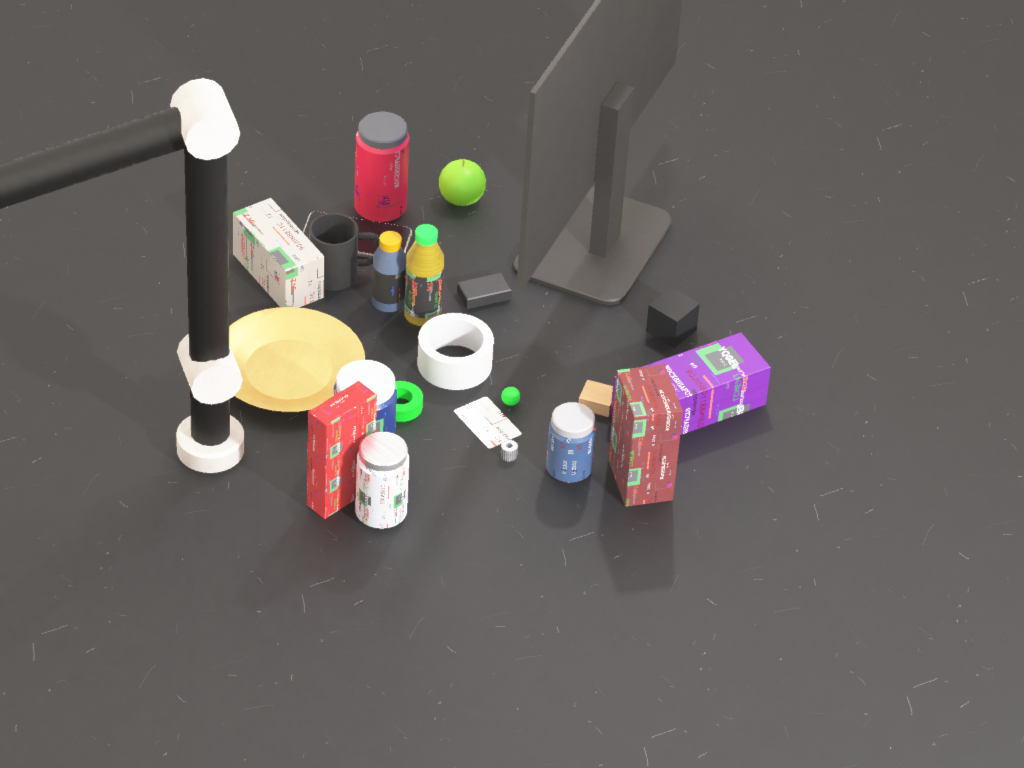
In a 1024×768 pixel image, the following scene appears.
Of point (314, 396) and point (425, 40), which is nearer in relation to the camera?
point (314, 396)

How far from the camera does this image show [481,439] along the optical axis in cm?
493.5

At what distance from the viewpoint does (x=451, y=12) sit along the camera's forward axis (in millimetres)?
5604

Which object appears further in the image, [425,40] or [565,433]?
[425,40]

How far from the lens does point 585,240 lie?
522.4 centimetres

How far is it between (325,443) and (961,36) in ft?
4.696

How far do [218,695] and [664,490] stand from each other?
675 mm

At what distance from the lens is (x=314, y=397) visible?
4.967m

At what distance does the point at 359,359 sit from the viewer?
5006 millimetres

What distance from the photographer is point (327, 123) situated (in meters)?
5.398

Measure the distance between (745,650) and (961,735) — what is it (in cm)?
29.6

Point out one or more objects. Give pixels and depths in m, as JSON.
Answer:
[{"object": "gear", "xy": [508, 450], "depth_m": 4.895}]

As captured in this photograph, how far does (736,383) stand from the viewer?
4948 mm

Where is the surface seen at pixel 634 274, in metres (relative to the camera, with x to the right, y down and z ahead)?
(0.172, -0.154, 5.176)

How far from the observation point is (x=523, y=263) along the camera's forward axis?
4.914m

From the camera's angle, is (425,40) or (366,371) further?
(425,40)

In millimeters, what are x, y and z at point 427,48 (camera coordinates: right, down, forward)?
(-127, -505, 5537)

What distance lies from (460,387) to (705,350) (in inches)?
13.25
